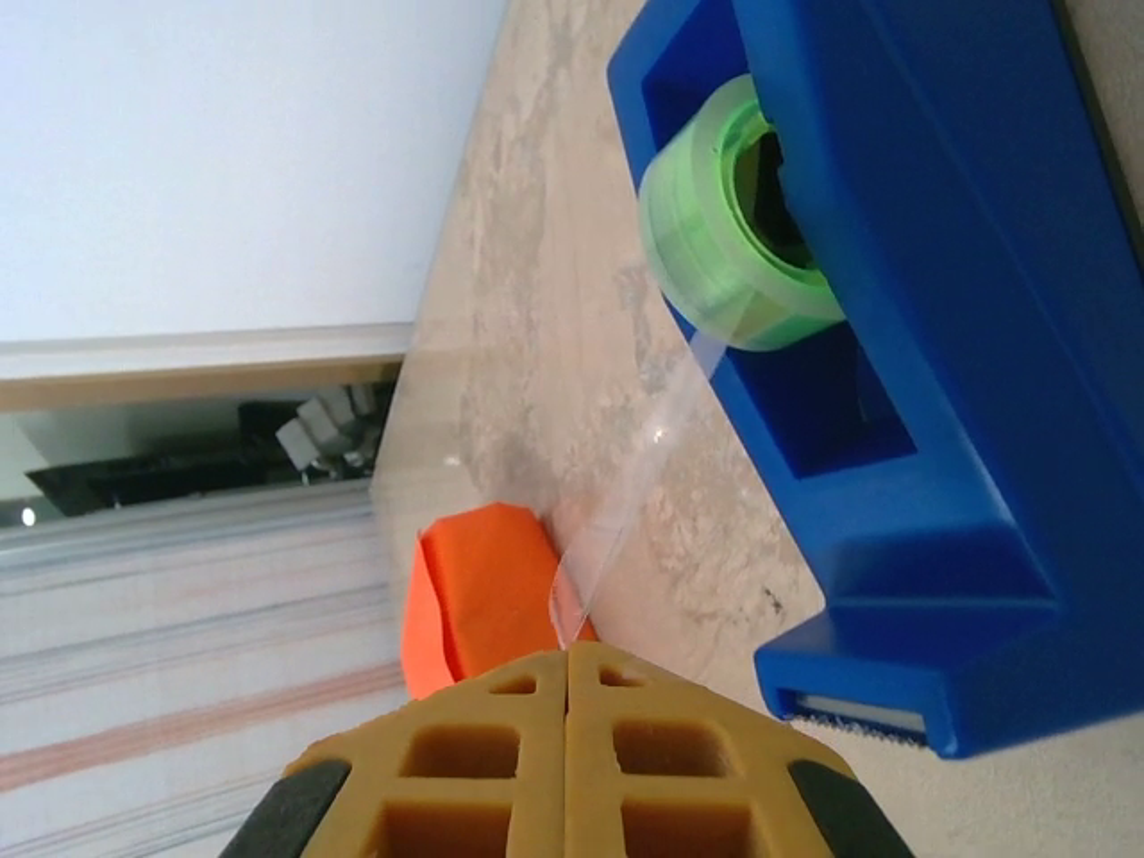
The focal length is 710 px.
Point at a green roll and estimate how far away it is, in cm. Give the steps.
Position in the image: (733, 242)
Endpoints: (686, 126), (770, 350)
Apparent size = sqrt((770 - 686)^2 + (350 - 126)^2) = 239 px
Real size ≈ 4.1 cm
Depth = focal length * real size / apparent size = 710 * 4.1 / 239 = 12.2 cm
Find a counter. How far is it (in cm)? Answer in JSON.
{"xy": [537, 304], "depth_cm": 37.6}
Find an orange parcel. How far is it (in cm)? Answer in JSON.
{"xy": [469, 599], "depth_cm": 34.5}
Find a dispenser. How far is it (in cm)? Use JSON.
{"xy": [948, 358], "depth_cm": 10.4}
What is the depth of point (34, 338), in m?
0.570
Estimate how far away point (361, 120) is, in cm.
47.7
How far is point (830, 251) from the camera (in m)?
0.109
